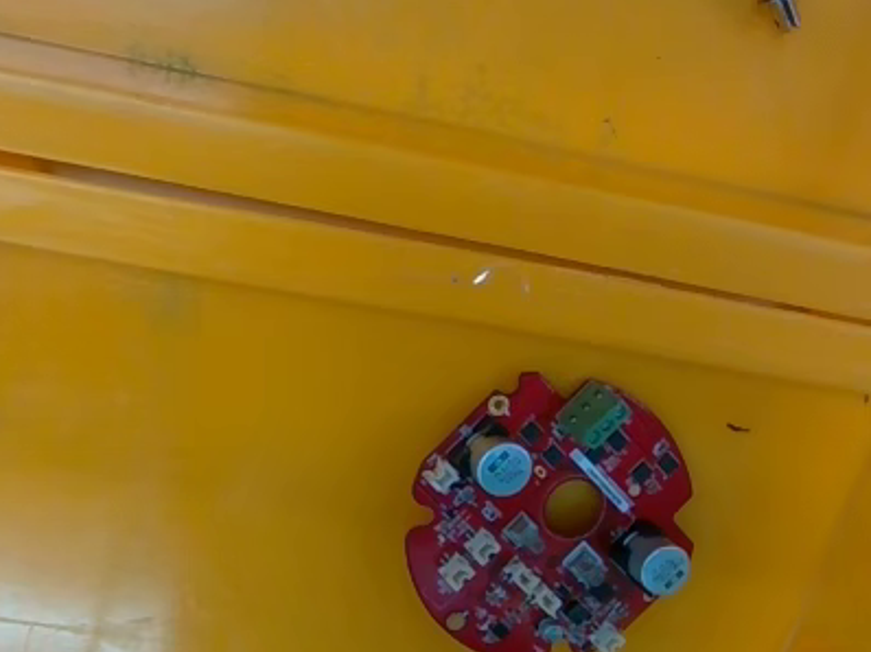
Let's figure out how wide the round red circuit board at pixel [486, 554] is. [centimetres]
9.1 centimetres
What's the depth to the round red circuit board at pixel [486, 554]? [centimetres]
26.0 centimetres
